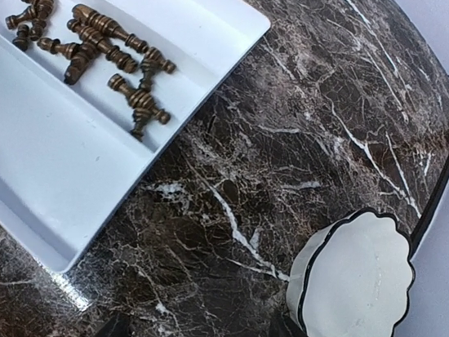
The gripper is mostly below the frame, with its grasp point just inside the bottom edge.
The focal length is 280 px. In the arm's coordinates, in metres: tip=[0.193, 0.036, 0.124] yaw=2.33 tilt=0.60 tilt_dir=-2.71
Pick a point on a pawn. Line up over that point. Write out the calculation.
Pawn: pixel (20, 41)
Going straight down, the gripper lands at: (167, 273)
Gap right in the image ~ -0.142 m
Gap up in the image ~ 0.198 m
Image right, in the arm's axes = (cos(yaw), sin(yaw)) = (cos(2.33), sin(2.33)) = (-0.688, 0.725)
Image up, in the arm's axes = (-sin(yaw), cos(yaw)) = (-0.725, -0.688)
Move = gap right * image right + gap up * image up = -0.142 * (-0.688, 0.725) + 0.198 * (-0.725, -0.688) = (-0.046, -0.239) m
New position = tip + move = (0.193, 0.036) + (-0.046, -0.239) = (0.147, -0.203) m
Length of the move = sqrt((-0.046)**2 + (-0.239)**2) = 0.243 m
Already lined up (within 0.02 m)? 0.243 >= 0.02, so no
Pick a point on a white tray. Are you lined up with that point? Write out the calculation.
White tray: pixel (42, 148)
Going straight down, the gripper lands at: (167, 273)
Gap right in the image ~ -0.102 m
Gap up in the image ~ 0.096 m
Image right, in the arm's axes = (cos(yaw), sin(yaw)) = (cos(2.33), sin(2.33)) = (-0.688, 0.725)
Image up, in the arm's axes = (-sin(yaw), cos(yaw)) = (-0.725, -0.688)
Move = gap right * image right + gap up * image up = -0.102 * (-0.688, 0.725) + 0.096 * (-0.725, -0.688) = (0.001, -0.140) m
New position = tip + move = (0.193, 0.036) + (0.001, -0.140) = (0.194, -0.104) m
Length of the move = sqrt(0.001**2 + (-0.140)**2) = 0.140 m
Lined up (within 0.02 m)? 0.140 >= 0.02, so no
